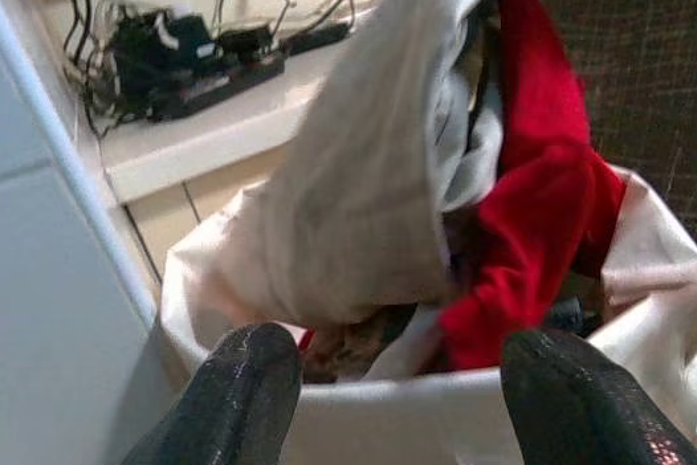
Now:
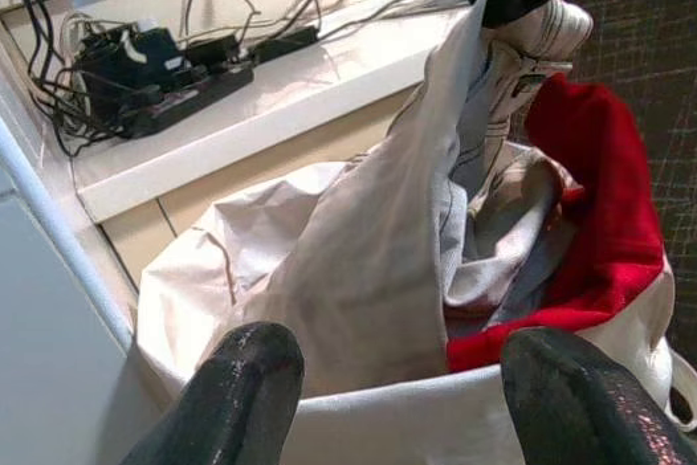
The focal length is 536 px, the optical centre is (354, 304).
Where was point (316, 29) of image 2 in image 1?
[348, 26]
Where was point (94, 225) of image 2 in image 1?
[120, 205]
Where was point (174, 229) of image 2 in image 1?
[197, 214]
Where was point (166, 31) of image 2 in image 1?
[200, 18]
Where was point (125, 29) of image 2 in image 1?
[159, 14]
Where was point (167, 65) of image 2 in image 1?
[199, 52]
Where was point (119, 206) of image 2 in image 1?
[146, 187]
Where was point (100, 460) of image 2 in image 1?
[114, 439]
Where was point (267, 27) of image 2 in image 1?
[300, 20]
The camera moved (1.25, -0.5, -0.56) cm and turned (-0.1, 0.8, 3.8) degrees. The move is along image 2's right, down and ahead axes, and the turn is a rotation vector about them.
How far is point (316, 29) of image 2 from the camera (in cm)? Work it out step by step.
Same point in image 1: (348, 26)
Lens distortion: small
With the camera's turn undone = (348, 26) rotated by (0.1, -0.8, -3.8) degrees = (322, 26)
Disparity in x = 322 - 316 = 6 px, too small to triangulate
Estimated depth ~ 98.4 cm
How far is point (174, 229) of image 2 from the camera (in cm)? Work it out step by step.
Same point in image 1: (197, 214)
Lens distortion: small
With the camera's turn undone = (197, 214) rotated by (0.1, -0.8, -3.8) degrees = (183, 224)
Disparity in x = 183 - 174 = 9 px, too small to triangulate
Estimated depth ~ 58.9 cm
